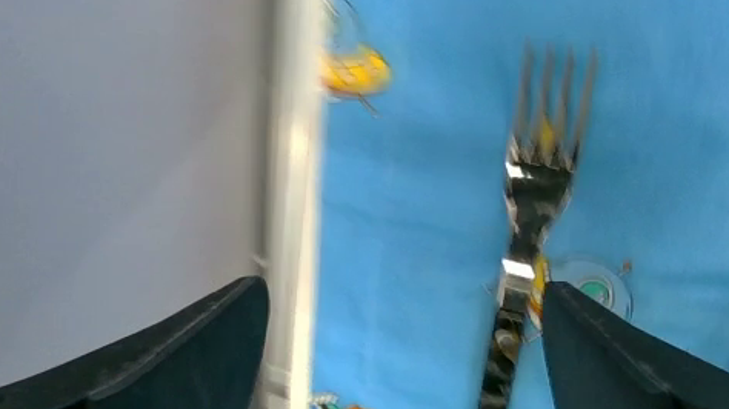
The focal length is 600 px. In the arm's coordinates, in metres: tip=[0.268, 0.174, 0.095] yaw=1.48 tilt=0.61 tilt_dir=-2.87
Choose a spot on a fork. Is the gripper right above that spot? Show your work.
Fork: pixel (517, 306)
Where the gripper would land: (463, 204)
Offset right in the picture: about 0.023 m
Offset up in the picture: about -0.038 m
Picture right, in the arm's axes = (cos(yaw), sin(yaw)) = (cos(1.48), sin(1.48)) = (0.091, 0.996)
Picture up, in the arm's axes = (-sin(yaw), cos(yaw)) = (-0.996, 0.091)
Move = offset right * picture right + offset up * picture up = 0.023 * (0.091, 0.996) + (-0.038) * (-0.996, 0.091) = (0.040, 0.019) m
Goal = tip + move = (0.268, 0.174) + (0.040, 0.019) = (0.308, 0.193) m
Length of the move = sqrt(0.040^2 + 0.019^2) = 0.044 m
Lined up (within 0.02 m)? 0.044 >= 0.02, so no
